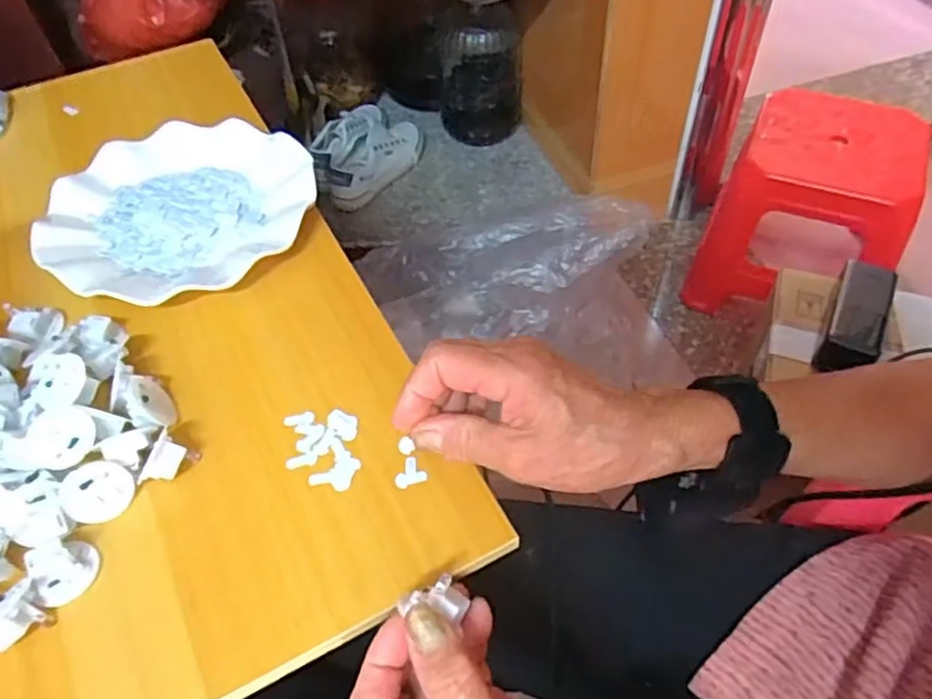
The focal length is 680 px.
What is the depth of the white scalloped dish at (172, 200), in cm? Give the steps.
Endpoints: (30, 244), (315, 179)
Actual size: about 20.9 cm
Size in the image = sqrt((315 - 30)^2 + (244 - 179)^2) = 292 px
Depth = focal length * actual size / size in the image = 680 * 20.9 / 292 = 48.7 cm
